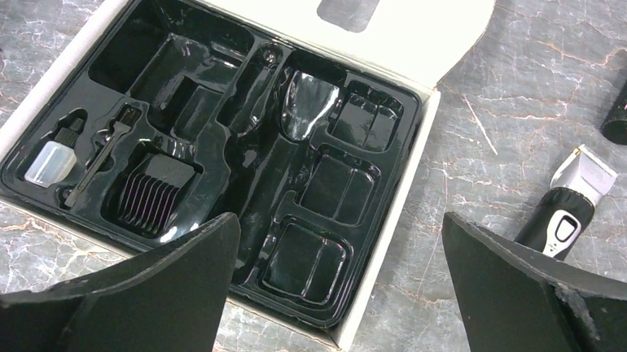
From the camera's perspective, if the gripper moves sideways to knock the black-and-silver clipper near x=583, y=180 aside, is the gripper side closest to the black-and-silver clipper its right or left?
right

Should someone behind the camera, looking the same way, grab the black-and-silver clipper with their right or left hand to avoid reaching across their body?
right

